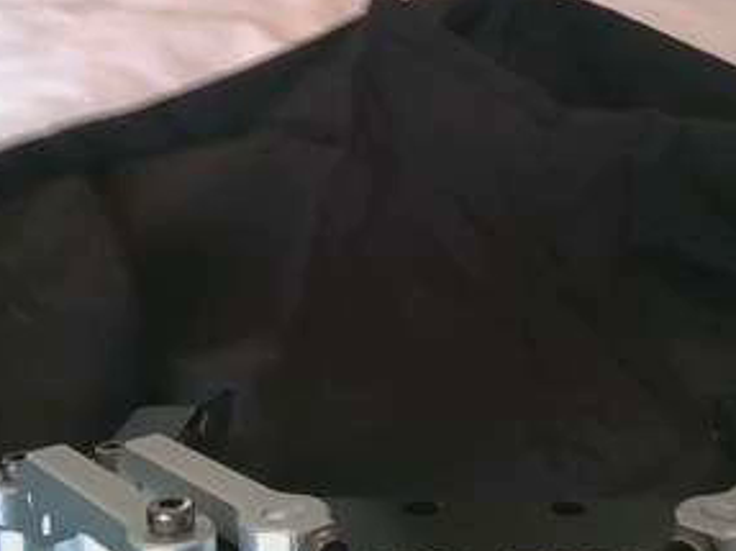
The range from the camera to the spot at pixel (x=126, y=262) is 26 cm.
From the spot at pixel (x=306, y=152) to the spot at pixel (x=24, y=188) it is 8 cm.
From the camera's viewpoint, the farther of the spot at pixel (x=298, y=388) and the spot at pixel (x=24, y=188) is the spot at pixel (x=24, y=188).
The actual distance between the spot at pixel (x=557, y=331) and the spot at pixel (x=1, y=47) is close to 38 cm.
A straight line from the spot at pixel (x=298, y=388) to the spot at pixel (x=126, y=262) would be 6 cm long.
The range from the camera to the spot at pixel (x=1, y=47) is 52 cm.
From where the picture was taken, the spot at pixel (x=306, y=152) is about 31 cm away.
